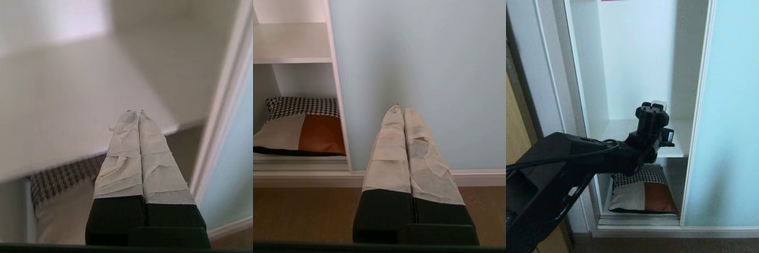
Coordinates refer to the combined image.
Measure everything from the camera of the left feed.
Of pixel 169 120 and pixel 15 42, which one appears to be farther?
pixel 15 42

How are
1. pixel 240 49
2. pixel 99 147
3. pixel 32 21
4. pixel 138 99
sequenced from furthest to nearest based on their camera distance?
pixel 32 21
pixel 138 99
pixel 99 147
pixel 240 49

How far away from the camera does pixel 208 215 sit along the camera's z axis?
25.66 inches

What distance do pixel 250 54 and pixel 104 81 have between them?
15.00 inches

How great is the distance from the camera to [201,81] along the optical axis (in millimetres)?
579

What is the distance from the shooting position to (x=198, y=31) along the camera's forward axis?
0.762 m

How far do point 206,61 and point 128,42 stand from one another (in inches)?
9.90

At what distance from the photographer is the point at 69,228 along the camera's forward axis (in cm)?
64.9

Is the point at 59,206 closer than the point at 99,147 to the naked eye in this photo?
No

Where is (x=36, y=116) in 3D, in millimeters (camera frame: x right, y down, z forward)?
(-213, -24, 524)

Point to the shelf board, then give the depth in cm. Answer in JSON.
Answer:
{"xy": [46, 116], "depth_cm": 52.2}

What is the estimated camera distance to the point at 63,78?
2.052 ft

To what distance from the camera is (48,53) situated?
703 mm

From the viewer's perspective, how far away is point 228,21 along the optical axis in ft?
2.168

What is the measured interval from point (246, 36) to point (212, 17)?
1.775 ft

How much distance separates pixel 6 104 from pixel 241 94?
0.517m

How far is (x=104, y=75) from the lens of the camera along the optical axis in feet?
2.050

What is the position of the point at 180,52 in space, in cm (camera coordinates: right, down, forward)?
(15.6, -21.7, 68.3)
